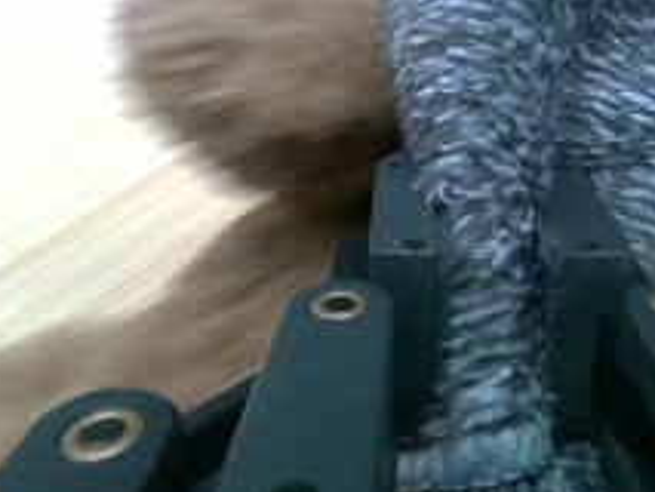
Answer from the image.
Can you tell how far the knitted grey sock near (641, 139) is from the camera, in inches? 4.2in
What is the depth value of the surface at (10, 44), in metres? 0.315m
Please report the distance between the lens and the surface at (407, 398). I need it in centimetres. 8.7cm
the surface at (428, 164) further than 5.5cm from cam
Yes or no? yes
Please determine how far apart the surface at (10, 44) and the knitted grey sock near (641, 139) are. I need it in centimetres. 29.2cm
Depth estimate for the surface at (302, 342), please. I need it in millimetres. 72mm
